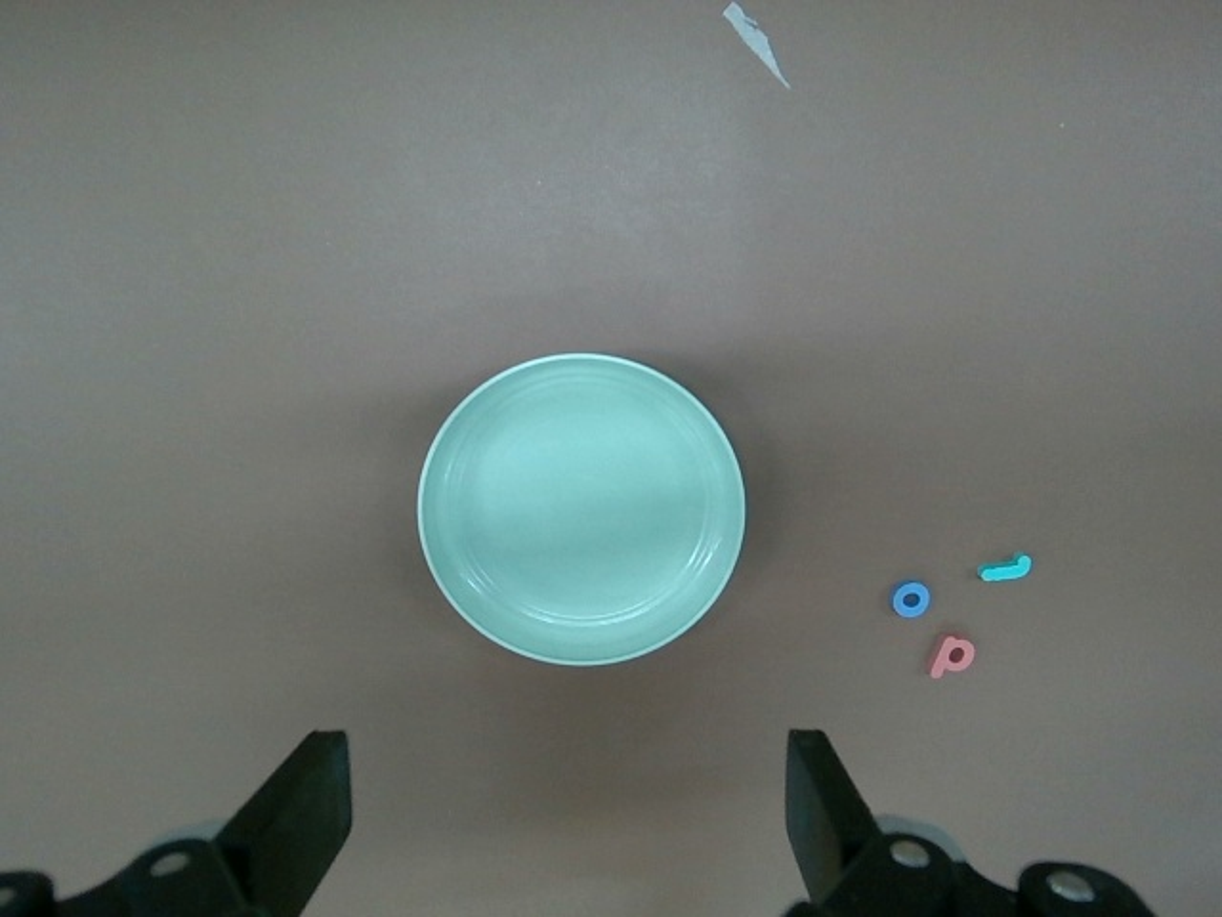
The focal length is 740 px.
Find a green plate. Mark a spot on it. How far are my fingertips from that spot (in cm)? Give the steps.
Where the fingertips would meet: pixel (570, 746), depth ~ 16.4 cm
Green plate: pixel (583, 507), depth ~ 46.9 cm
Ahead = object depth - fingertip depth = 46.9 - 16.4 = 30.5 cm
Right of the fingertips ~ -1.1 cm
Down from the fingertips ~ -3.7 cm
Distance = sqrt(ahead**2 + right**2 + down**2) = sqrt(30.5**2 + (-1.1)**2 + (-3.7)**2) = 30.7 cm
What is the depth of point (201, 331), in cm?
43.8
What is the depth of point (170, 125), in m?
0.41
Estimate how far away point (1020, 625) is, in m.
0.50
